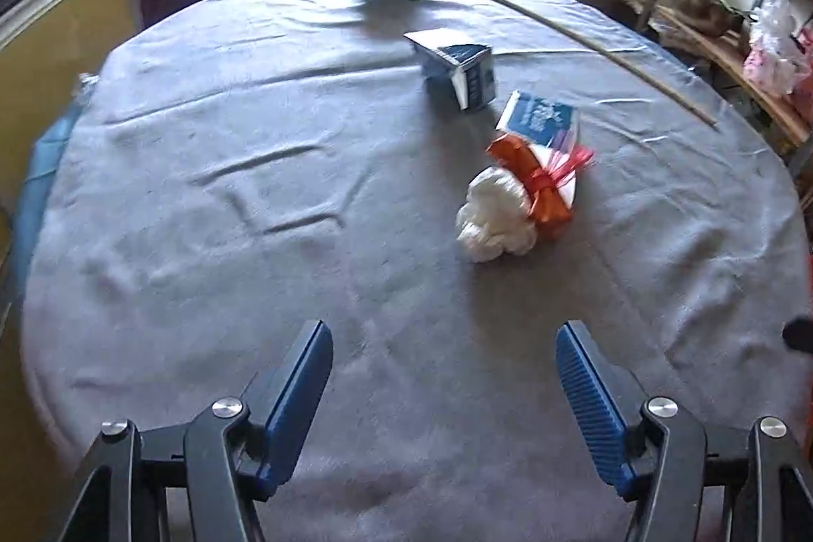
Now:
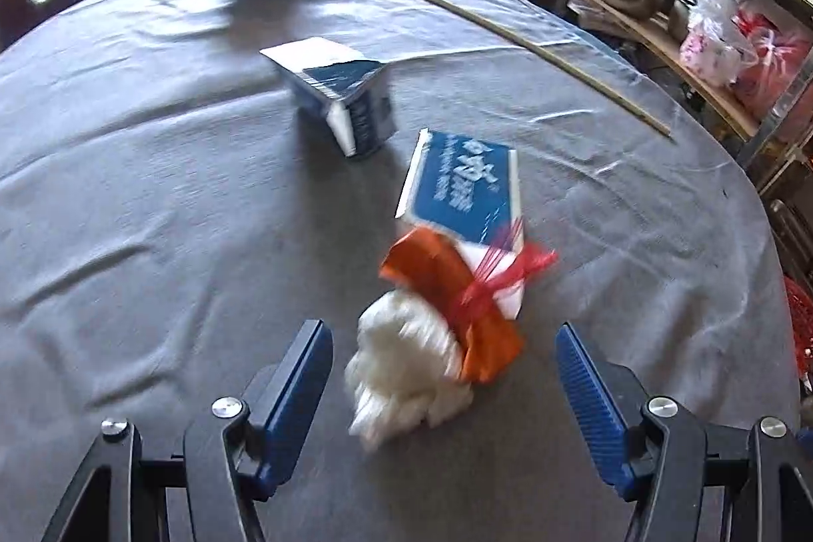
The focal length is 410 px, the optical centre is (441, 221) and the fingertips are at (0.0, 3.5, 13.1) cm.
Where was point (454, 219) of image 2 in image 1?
[531, 134]
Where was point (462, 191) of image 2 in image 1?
[538, 122]
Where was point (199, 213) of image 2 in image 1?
[358, 131]
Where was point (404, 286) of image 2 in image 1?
[498, 163]
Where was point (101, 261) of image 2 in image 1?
[281, 153]
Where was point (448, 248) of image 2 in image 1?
[525, 146]
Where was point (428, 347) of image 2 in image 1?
[510, 191]
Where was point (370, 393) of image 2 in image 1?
[472, 223]
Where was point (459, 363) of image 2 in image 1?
[529, 205]
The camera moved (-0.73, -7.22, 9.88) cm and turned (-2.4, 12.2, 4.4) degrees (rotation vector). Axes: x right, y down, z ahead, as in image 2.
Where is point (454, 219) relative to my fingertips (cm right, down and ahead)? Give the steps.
Match in image 1: (531, 134)
Lens distortion: small
With the camera's turn undone = (531, 134) rotated by (2.4, -12.2, -4.4) degrees = (435, 115)
Disparity in y = 115 - 219 = -104 px
Pixels from centre = 115 - 221 = -106 px
Depth = (focal length * move down - pixels from centre * move ahead) / disparity = (410 * (-7.22) - (-106) * 9.88) / (-104) = (-2960.2 - (-1047.28)) / (-104) = -1912.92 / (-104) = 18.4 cm
Right of the camera = (x - centre x) * depth / focal length = (454 - 441) * 18.4 / 410 = 0.6 cm
Down from the camera = (y - centre y) * depth / focal length = (219 - 221) * 18.4 / 410 = -0.1 cm
From the fingertips = (right, down, depth) - fingertips = (0.6, -0.1, 18.4) - (0.0, 3.5, 13.1) = (0.6, -3.6, 5.3) cm
Would the fingertips close on that exact spot? no
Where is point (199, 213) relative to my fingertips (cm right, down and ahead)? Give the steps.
Match in image 1: (358, 131)
Lens distortion: significant, but it mostly cancels in the depth
With the camera's turn undone = (358, 131) rotated by (2.4, -12.2, -4.4) degrees = (252, 116)
Disparity in y = 116 - 213 = -97 px
Pixels from centre = 116 - 221 = -105 px
Depth = (focal length * move down - pixels from centre * move ahead) / disparity = (410 * (-7.22) - (-105) * 9.88) / (-97) = (-2960.2 - (-1037.4)) / (-97) = -1922.8 / (-97) = 19.8 cm
Right of the camera: about -13.3 cm
Down from the camera: about -0.5 cm
From the fingertips = (right, down, depth) - fingertips = (-13.3, -0.5, 19.8) - (0.0, 3.5, 13.1) = (-13.3, -4.0, 6.7) cm
Would the fingertips close on that exact spot? no
